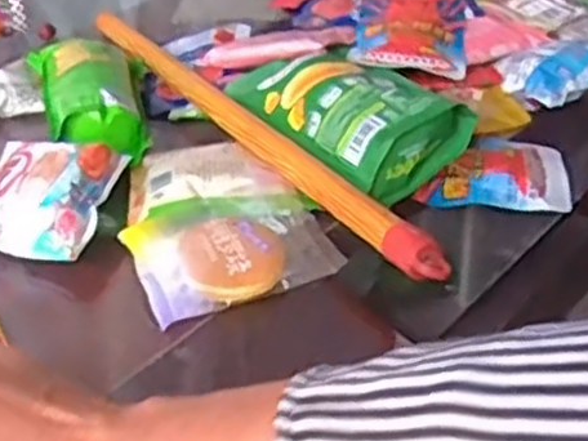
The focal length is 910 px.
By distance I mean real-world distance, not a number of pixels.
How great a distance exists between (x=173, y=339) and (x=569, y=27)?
54.4 cm

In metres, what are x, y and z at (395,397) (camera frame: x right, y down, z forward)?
(0.035, 0.062, 0.319)

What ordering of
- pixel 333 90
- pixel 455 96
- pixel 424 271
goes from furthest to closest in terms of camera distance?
pixel 455 96 > pixel 333 90 > pixel 424 271

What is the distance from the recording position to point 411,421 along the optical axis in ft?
1.022

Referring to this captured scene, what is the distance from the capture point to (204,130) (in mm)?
823

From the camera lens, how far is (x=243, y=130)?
73.4 centimetres

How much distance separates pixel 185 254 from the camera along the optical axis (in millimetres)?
615

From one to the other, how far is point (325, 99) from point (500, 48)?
217 millimetres

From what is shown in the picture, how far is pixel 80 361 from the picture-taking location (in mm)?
583

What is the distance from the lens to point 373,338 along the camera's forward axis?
0.657m

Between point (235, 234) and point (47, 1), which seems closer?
point (235, 234)

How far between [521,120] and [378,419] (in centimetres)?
50.5

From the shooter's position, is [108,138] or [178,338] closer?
[178,338]

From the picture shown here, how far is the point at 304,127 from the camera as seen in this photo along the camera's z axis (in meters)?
0.713

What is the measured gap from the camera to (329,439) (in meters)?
0.320

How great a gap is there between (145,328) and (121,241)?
0.087m

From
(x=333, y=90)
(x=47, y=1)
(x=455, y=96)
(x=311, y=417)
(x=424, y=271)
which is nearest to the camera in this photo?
(x=311, y=417)

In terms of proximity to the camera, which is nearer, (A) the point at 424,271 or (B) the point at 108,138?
(A) the point at 424,271

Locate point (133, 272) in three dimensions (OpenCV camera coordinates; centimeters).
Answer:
(-11.1, 3.6, 62.8)

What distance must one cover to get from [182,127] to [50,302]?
0.257 metres

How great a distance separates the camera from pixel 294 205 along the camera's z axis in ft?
2.164

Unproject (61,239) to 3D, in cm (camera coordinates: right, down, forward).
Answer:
(-16.3, 1.3, 63.0)

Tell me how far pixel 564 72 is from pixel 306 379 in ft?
1.789
